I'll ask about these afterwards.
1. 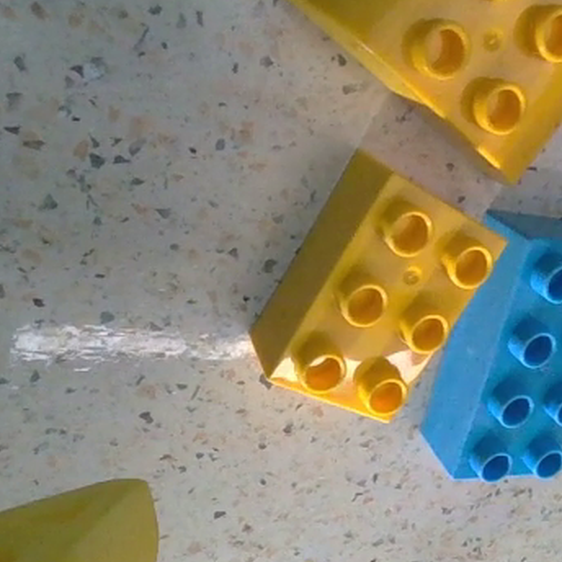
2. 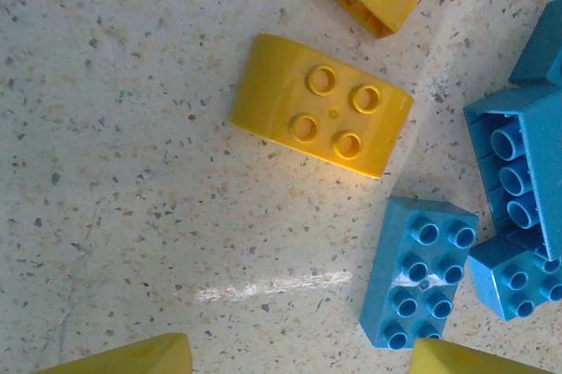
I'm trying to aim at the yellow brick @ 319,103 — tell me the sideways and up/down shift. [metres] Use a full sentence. The alignment correction needed for the yellow brick @ 319,103 in the gripper's frame is 0.005 m right and 0.054 m up.
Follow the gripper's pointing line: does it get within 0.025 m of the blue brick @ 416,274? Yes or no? No.
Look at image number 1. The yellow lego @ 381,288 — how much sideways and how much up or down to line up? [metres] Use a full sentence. Centering the claw on the yellow lego @ 381,288 means moving it 0.003 m right and 0.017 m up.
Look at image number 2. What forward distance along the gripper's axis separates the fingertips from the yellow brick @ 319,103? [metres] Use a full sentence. Projected onto the approach axis, the distance from the fingertips to the yellow brick @ 319,103 comes to 0.056 m.
